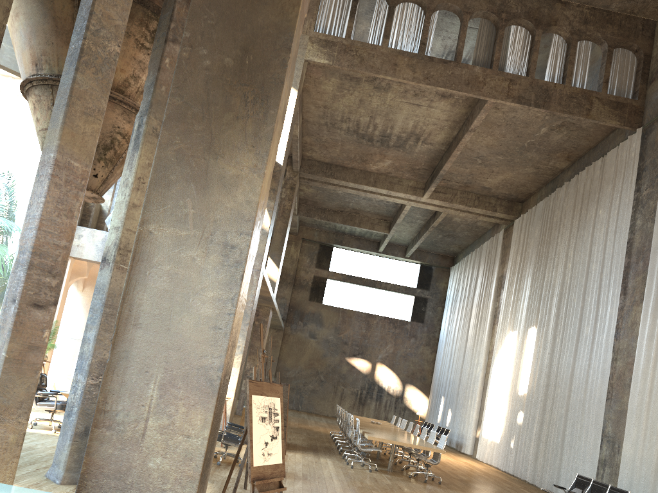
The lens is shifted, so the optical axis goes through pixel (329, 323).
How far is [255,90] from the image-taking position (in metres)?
5.64

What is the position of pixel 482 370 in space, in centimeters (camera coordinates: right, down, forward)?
(568, 177, 2085)

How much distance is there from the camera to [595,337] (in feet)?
43.0

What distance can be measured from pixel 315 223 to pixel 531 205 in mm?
11683

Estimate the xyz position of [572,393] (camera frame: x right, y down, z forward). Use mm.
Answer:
(5879, 1719, 13650)

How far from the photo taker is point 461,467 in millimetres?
16418

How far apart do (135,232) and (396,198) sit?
50.9ft

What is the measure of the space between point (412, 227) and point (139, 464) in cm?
2214

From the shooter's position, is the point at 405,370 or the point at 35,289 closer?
the point at 35,289

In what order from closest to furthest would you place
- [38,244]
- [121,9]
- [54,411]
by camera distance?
[38,244], [121,9], [54,411]

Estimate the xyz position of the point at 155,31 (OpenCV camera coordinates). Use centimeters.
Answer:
(-232, -389, 752)

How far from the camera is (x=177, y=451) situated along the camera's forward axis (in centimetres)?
526

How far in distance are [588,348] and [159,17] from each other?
11.1 meters

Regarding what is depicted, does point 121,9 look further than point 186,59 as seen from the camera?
No

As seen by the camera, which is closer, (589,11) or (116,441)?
(116,441)

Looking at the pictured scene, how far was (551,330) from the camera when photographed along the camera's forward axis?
15486mm

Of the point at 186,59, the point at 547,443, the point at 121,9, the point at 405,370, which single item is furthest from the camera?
the point at 405,370

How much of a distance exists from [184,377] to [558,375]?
11709 mm

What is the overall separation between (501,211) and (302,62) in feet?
33.9

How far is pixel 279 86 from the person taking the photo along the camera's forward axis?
5657 mm

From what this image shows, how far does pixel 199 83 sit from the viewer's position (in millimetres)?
5620

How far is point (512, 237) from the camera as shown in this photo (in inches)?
800

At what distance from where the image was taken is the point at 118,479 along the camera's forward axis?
5211 millimetres
